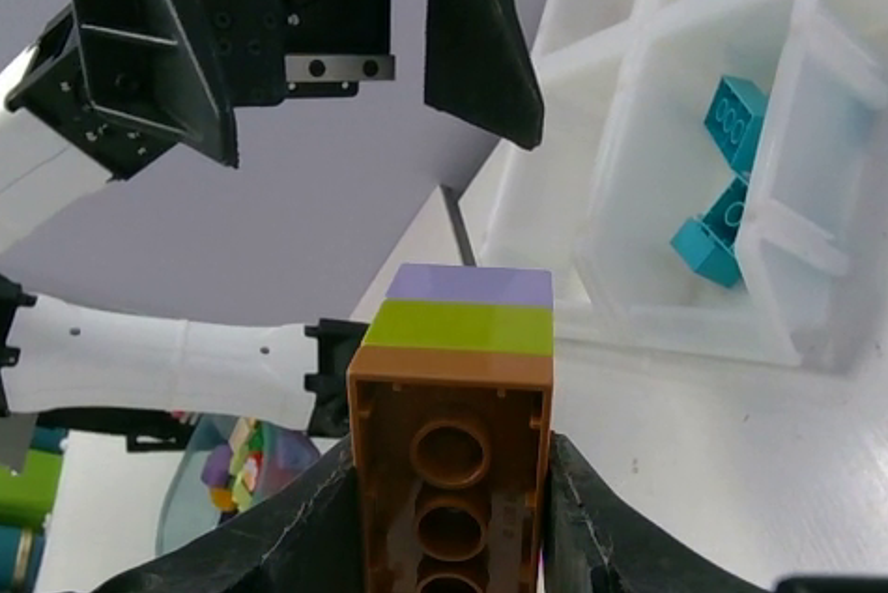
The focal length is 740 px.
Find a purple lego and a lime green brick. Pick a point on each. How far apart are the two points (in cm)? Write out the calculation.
Purple lego: at (503, 287), depth ≈ 14.5 cm
Lime green brick: at (404, 324), depth ≈ 13.1 cm
Difference across the image ≈ 2.0 cm
Depth difference = 14.5 − 13.1 = 1.4 cm
Distance = √(difference across the image² + depth difference²) = √(2.0² + 1.4²) = 2.4 cm
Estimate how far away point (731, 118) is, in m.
0.416
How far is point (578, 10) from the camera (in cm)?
53.3
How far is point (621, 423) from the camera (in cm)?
47.2
